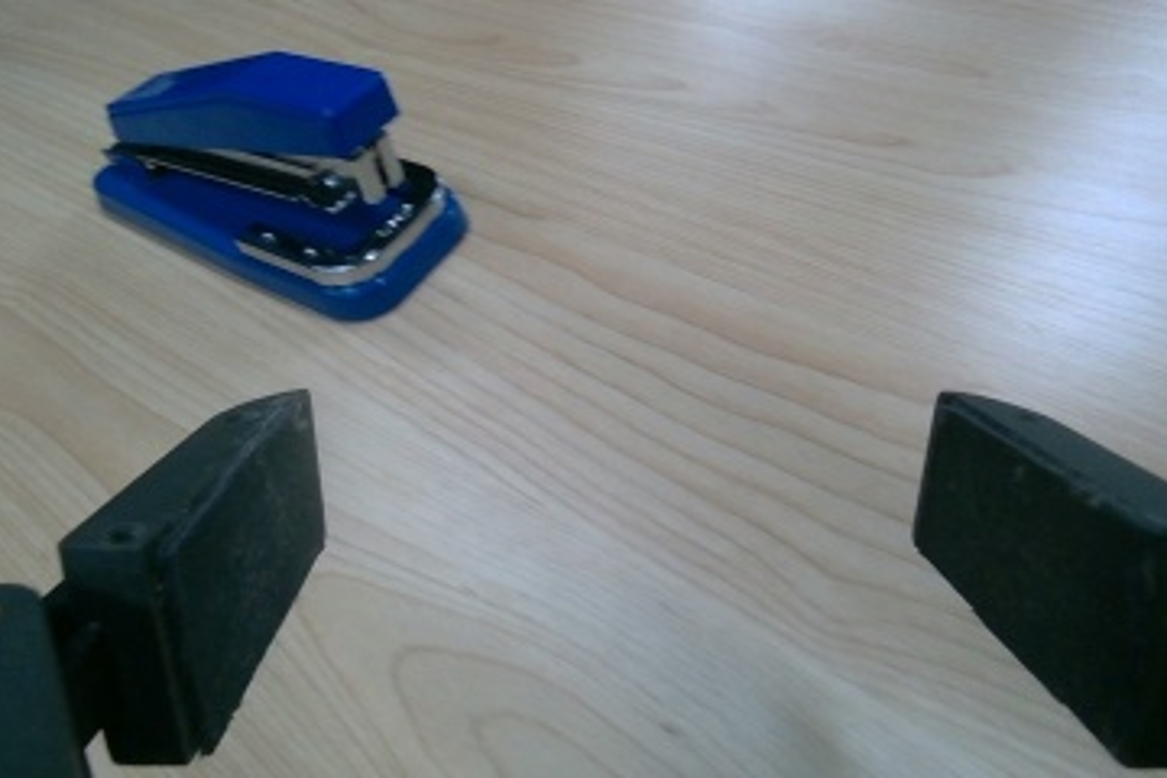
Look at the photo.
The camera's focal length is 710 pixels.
Physically, the blue stapler is about 11.0 cm in length.
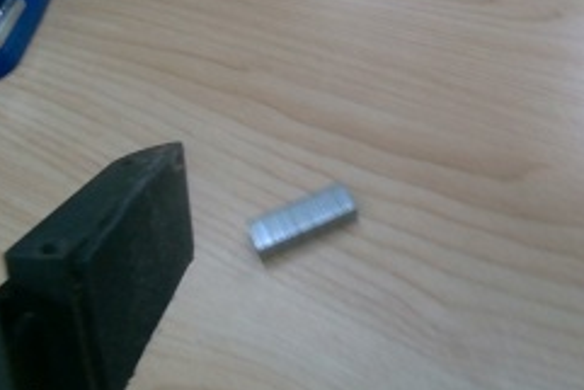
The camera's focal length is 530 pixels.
Physically, the silver staple strip is about 3.6 cm in length.
